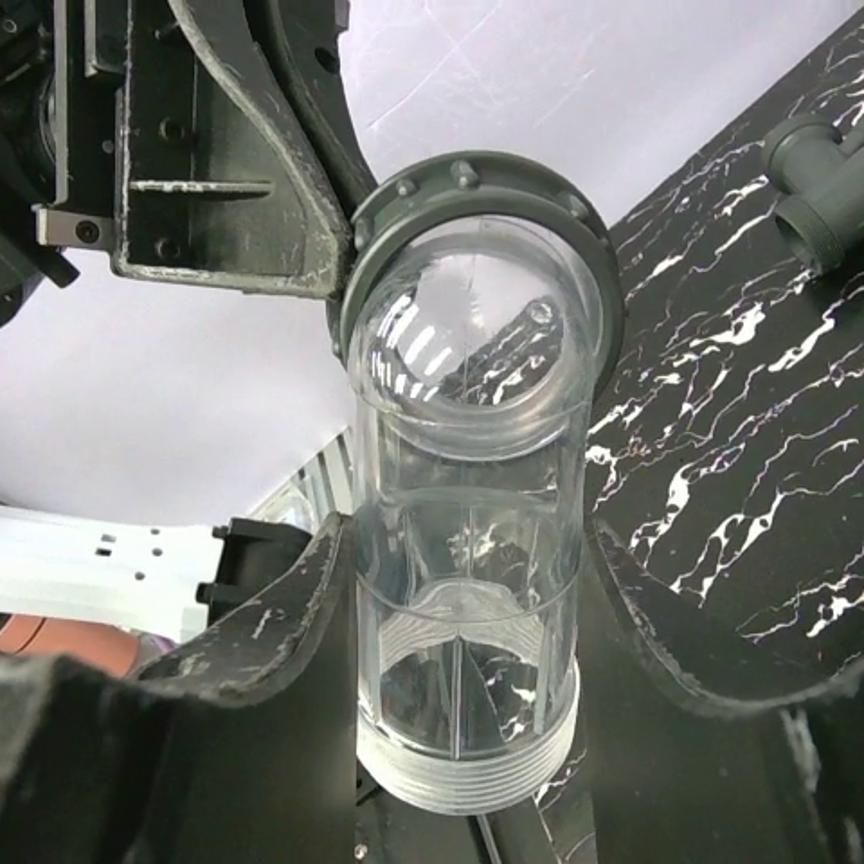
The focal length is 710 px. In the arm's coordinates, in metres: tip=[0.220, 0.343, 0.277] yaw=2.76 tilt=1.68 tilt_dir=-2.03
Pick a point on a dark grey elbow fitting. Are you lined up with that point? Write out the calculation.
Dark grey elbow fitting: pixel (854, 180)
Spot straight below the gripper: (482, 531)
Error right in the image: about 0.156 m
Error up in the image: about 0.355 m
Image right, in the arm's axes = (cos(yaw), sin(yaw)) = (cos(2.76), sin(2.76)) = (-0.928, 0.372)
Image up, in the arm's axes = (-sin(yaw), cos(yaw)) = (-0.372, -0.928)
Move = error right * image right + error up * image up = 0.156 * (-0.928, 0.372) + 0.355 * (-0.372, -0.928) = (-0.277, -0.271) m
New position = tip + move = (0.220, 0.343) + (-0.277, -0.271) = (-0.057, 0.072) m
Length of the move = sqrt((-0.277)^2 + (-0.271)^2) = 0.388 m
Lined up (within 0.02 m)? 0.388 >= 0.02, so no
